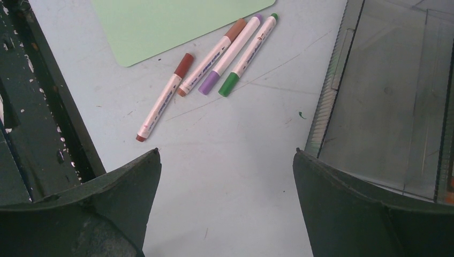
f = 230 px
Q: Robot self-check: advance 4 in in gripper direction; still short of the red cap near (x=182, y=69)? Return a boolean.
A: true
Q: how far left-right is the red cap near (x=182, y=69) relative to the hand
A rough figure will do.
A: left: 2 in
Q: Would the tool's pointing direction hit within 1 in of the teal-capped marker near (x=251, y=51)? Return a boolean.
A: false
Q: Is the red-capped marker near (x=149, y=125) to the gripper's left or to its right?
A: left
